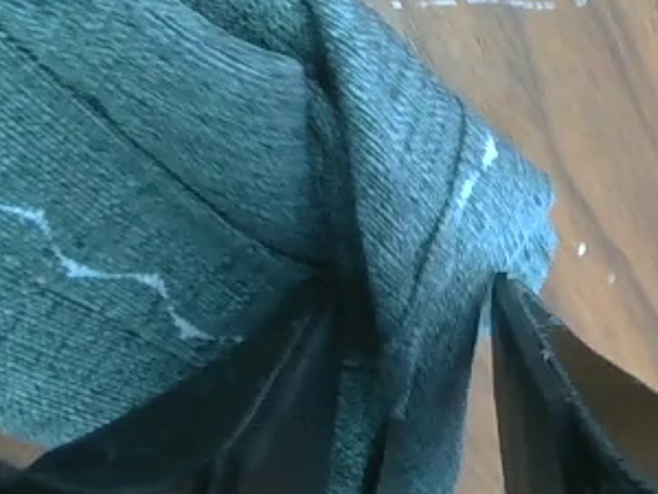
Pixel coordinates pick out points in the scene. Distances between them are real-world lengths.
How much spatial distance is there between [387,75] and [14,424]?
0.075 m

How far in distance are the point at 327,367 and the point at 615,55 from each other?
0.084 m

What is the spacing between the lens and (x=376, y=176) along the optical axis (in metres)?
0.125

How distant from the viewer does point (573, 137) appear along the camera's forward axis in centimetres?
16.9

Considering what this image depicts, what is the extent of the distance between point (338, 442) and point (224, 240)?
40mm

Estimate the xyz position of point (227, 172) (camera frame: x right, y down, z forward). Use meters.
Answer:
(-0.014, -0.011, 0.125)

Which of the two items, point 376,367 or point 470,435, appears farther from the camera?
point 470,435

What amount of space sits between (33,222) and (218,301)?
0.029 metres

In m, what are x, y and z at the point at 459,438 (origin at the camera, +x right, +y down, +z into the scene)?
(0.023, 0.033, 0.150)

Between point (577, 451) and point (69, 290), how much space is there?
0.252 feet

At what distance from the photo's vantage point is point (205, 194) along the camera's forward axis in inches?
5.01

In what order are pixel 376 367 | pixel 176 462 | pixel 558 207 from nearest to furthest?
pixel 176 462 → pixel 376 367 → pixel 558 207

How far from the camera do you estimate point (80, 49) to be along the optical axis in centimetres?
11.2

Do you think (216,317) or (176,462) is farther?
(216,317)

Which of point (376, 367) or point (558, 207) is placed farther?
point (558, 207)

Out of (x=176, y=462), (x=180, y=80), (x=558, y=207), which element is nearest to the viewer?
(x=176, y=462)

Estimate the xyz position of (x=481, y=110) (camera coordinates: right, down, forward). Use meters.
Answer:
(0.029, -0.026, 0.160)

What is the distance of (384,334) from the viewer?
0.134 meters

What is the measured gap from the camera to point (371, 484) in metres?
0.147

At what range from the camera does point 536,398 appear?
102mm

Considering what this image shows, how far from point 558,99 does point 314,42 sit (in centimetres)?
6.1

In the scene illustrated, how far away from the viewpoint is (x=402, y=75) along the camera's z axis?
0.128m

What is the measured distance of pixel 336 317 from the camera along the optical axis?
5.52 inches
